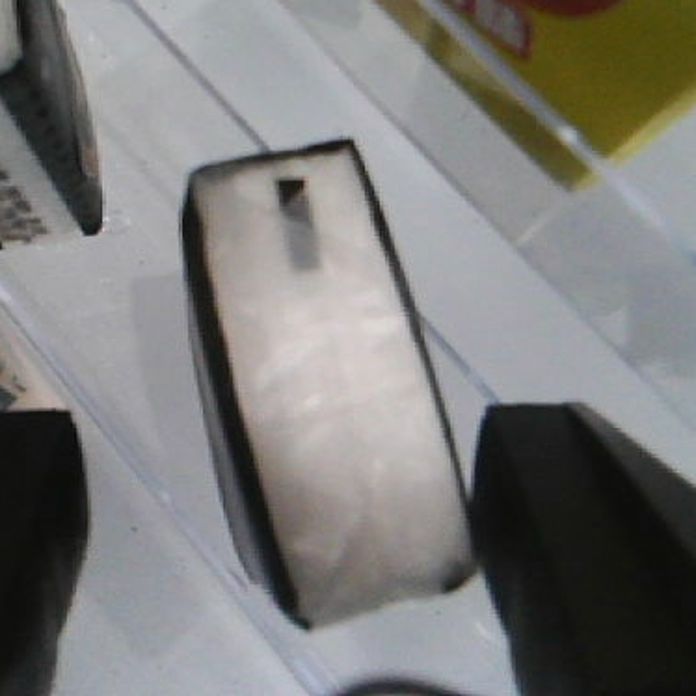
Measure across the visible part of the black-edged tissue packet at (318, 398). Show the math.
Actual size ~ 5.4 cm
Edge pixels: (254, 156), (374, 609)
Apparent size = sqrt((374 - 254)**2 + (609 - 156)**2) = 469 px
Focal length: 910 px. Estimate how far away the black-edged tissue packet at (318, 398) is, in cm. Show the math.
Depth = focal length * actual size / apparent size = 910 * 5.4 / 469 = 10.5 cm
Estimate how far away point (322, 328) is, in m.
0.108
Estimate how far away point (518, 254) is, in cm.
27.3
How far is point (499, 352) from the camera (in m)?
0.263
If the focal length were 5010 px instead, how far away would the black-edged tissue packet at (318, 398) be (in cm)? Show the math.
Depth = focal length * actual size / apparent size = 5010 * 5.4 / 469 = 57.7 cm
